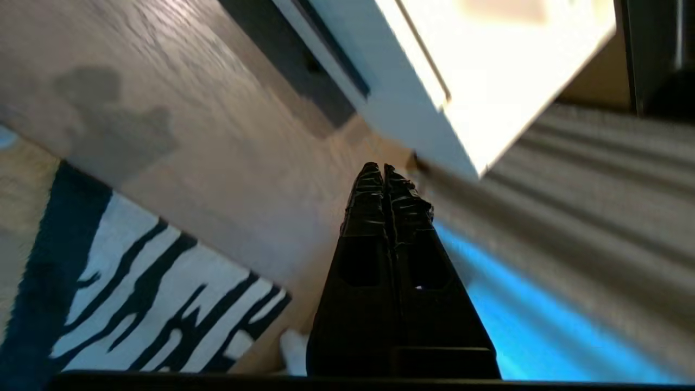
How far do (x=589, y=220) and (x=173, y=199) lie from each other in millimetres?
790

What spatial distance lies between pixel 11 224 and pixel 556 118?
1.06 metres

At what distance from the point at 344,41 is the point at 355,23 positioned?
63mm

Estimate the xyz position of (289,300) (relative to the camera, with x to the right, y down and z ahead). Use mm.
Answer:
(-163, 281, 947)

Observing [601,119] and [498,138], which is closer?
[498,138]

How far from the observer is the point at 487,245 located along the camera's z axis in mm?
679

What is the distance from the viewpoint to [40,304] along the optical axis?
666mm

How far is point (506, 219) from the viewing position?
0.70 m

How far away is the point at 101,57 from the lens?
1.882 feet

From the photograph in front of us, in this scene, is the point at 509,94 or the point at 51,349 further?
the point at 51,349

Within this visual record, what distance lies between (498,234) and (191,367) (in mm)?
787

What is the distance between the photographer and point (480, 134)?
0.46 meters

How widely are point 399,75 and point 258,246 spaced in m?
0.58

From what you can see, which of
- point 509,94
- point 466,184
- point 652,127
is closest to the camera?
point 509,94

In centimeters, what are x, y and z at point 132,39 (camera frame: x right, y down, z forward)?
(-36.7, -26.5, 58.4)

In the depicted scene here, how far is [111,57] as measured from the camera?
0.58 m

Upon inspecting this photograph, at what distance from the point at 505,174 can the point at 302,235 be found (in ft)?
1.64

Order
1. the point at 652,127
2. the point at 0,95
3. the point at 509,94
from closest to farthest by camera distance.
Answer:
the point at 509,94
the point at 0,95
the point at 652,127

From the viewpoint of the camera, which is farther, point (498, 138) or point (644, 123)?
point (644, 123)

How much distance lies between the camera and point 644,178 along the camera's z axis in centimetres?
60.1

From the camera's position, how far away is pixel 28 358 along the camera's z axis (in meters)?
0.69

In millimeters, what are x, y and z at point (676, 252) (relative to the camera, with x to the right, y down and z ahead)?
(491, 83, 521)

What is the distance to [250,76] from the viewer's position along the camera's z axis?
69.0 centimetres
